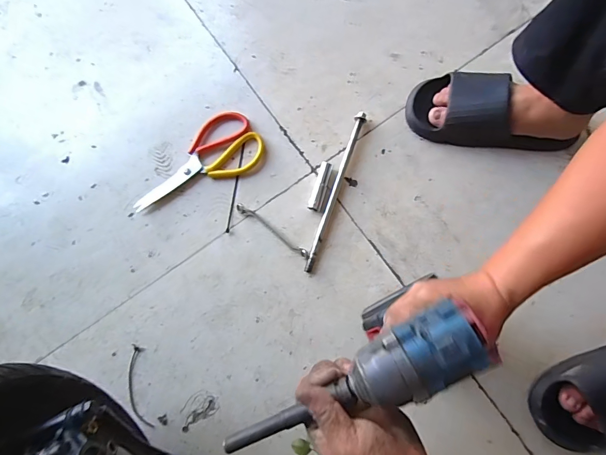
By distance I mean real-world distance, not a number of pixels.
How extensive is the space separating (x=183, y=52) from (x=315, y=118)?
26.2cm

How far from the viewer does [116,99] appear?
0.630 metres

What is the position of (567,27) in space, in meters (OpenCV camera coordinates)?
(0.311, -0.235, 0.430)

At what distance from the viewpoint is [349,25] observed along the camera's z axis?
2.118 feet

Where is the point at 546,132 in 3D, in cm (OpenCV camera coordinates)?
(37.0, -14.4, 55.7)

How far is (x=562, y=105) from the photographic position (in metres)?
0.494

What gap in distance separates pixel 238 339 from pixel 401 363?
32.3 centimetres

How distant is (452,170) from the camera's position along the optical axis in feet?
1.941

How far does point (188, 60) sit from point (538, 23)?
0.523m

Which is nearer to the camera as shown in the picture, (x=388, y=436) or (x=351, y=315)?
(x=388, y=436)

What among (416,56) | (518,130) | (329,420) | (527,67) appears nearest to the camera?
(329,420)

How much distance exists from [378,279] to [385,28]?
437mm

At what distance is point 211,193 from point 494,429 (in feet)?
1.786

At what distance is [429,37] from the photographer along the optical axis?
0.636 m

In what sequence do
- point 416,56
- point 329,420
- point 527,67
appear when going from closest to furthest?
point 329,420 → point 527,67 → point 416,56

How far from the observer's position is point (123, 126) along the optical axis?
0.622 metres

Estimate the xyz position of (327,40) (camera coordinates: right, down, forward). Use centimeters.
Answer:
(4.2, -33.0, 64.4)

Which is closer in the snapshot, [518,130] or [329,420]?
[329,420]

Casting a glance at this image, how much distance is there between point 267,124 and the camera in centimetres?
61.6

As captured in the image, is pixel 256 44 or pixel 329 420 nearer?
pixel 329 420

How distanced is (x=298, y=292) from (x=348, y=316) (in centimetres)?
8.4

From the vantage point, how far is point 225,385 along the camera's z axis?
542mm

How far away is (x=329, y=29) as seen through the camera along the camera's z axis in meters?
0.647
